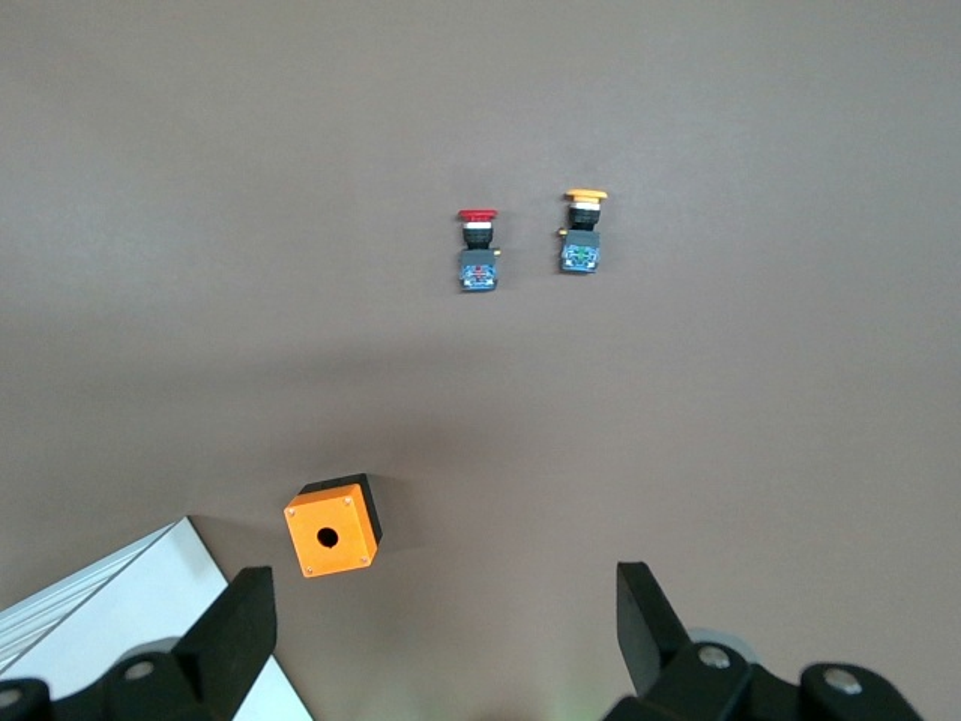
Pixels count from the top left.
Only counting the approach direction, the orange box near (332, 526) is forward of the fingertip plane by 40.0 centimeters.
Measured against the claw, the orange box near (332, 526) lies left.
